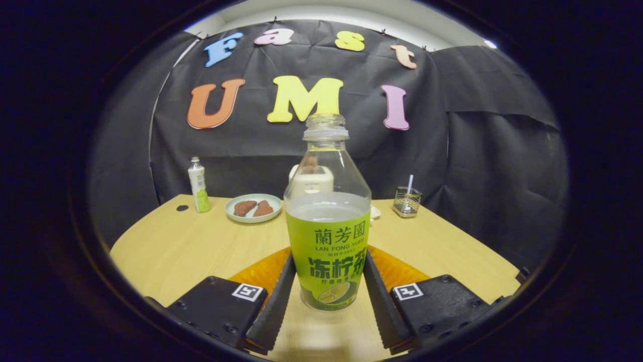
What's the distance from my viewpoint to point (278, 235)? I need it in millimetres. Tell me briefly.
From the lens, point (278, 235) is about 380 millimetres away.

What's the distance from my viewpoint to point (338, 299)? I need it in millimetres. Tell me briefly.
From the lens, point (338, 299) is about 111 millimetres away.

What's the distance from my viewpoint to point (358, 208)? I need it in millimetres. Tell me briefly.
From the lens, point (358, 208) is about 104 millimetres away.

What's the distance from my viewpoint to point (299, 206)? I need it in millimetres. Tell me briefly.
From the lens, point (299, 206) is about 103 millimetres away.

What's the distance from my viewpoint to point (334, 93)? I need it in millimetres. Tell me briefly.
From the lens, point (334, 93) is about 625 millimetres away.

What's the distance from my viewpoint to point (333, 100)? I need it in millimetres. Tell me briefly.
From the lens, point (333, 100) is about 633 millimetres away.

